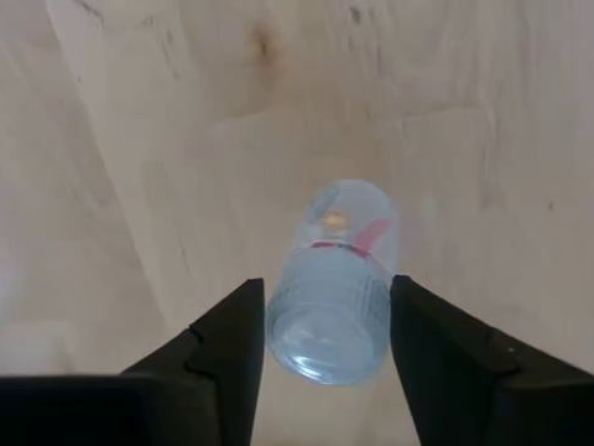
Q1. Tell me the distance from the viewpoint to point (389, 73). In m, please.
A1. about 0.131 metres

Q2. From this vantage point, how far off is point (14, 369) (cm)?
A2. about 20.1 centimetres

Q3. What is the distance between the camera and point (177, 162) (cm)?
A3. about 15.0 centimetres

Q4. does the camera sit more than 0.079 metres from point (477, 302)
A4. yes

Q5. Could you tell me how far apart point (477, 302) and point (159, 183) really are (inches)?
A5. about 5.2 inches

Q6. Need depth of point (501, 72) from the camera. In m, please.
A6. about 0.127 metres

